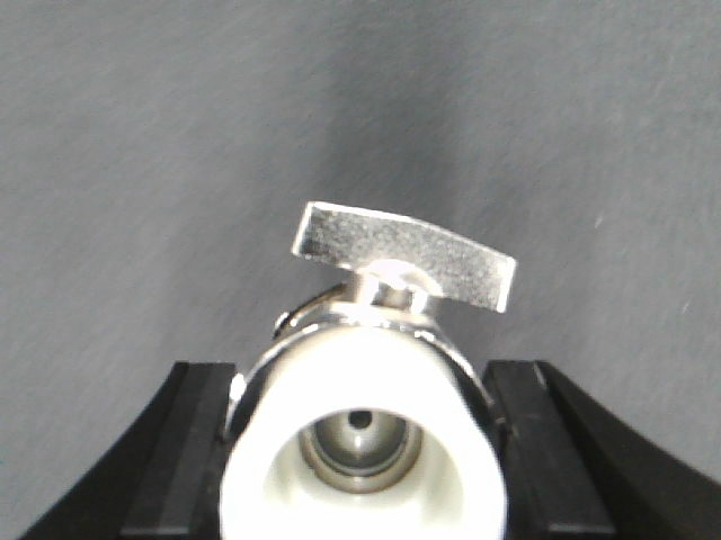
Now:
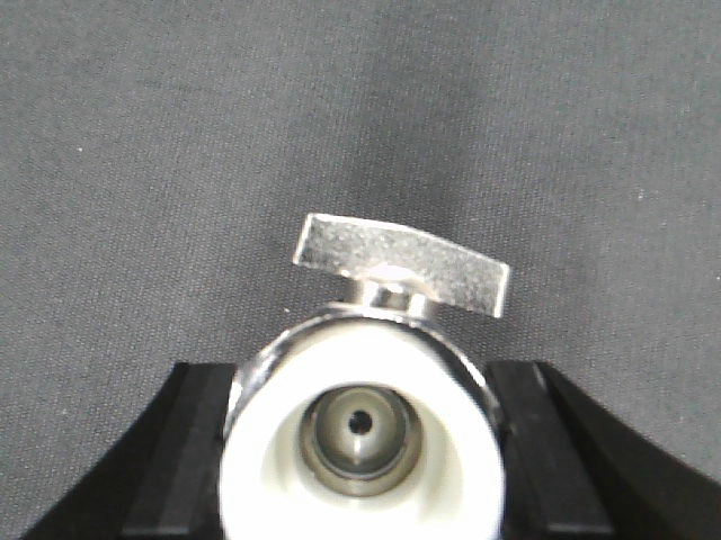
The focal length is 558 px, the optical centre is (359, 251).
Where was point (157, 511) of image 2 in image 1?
on the gripper
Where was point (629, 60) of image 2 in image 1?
[593, 49]
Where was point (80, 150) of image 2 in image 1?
out of view
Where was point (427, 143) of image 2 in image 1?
[369, 155]
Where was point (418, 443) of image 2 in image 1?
moved
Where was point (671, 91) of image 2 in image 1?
[641, 84]
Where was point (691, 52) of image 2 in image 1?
[663, 37]
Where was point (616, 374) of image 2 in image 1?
hidden
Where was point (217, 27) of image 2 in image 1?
[124, 27]
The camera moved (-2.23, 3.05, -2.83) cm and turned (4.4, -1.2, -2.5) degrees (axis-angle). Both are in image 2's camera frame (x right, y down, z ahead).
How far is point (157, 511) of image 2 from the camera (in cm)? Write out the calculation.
Same point in image 1: it moves with the camera, so can't triangulate
Estimated depth ≈ 7.8 cm
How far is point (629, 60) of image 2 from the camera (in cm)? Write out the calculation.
Same point in image 1: (593, 49)
Lens distortion: small
With the camera's turn undone = (593, 49) rotated by (-4.4, 1.2, 2.5) degrees = (609, 105)
Shift in y = 105 − 60 = 45 px
Pixels from centre = 105 − 251 = -146 px
Depth = (focal length × move down − pixels from centre × move ahead) / shift = (558 × 3.05 − (-146) × (-2.83)) / 45 = (1701.9 − 413.18) / 45 = 1288.72 / 45 = 28.6 cm
